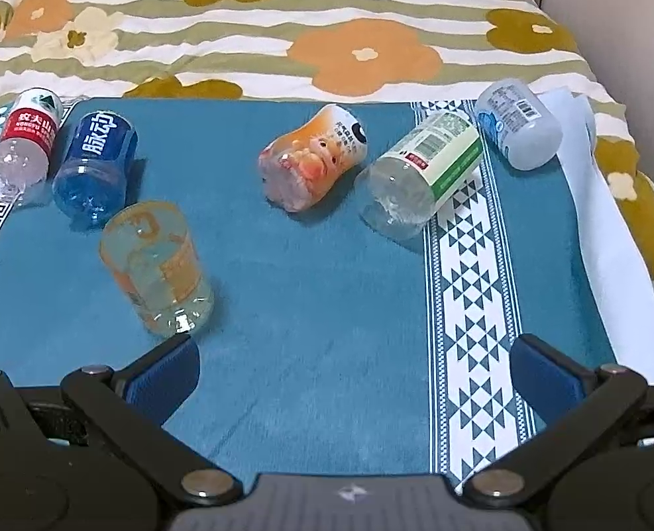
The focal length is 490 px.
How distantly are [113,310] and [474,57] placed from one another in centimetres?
81.2

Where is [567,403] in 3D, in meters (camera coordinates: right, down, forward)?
(0.053, 0.032, 0.098)

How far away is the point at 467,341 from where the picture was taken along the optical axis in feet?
1.100

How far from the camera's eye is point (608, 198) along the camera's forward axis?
13.30 inches

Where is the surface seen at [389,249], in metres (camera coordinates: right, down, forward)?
(0.048, -0.012, 0.384)

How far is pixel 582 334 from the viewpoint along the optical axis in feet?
1.074

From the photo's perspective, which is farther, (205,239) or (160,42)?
(160,42)

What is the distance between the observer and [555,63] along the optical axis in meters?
0.826

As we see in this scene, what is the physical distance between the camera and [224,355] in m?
0.333

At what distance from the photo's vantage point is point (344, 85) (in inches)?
32.39

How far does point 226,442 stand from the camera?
295mm

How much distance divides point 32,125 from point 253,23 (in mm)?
675

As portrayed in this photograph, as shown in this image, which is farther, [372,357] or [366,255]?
[366,255]

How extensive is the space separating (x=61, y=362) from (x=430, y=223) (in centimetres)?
31.0

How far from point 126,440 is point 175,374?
0.167 feet

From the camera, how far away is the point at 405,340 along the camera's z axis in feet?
1.110

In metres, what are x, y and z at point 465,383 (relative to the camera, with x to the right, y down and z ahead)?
(0.092, 0.081, 0.317)

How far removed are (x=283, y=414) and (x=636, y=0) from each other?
43.41 inches

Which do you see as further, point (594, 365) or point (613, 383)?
point (594, 365)

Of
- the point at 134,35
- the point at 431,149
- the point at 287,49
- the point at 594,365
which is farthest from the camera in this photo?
the point at 134,35

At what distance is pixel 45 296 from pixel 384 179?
11.45 inches

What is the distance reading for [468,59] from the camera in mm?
866

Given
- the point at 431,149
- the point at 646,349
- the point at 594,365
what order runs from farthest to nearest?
the point at 431,149, the point at 594,365, the point at 646,349
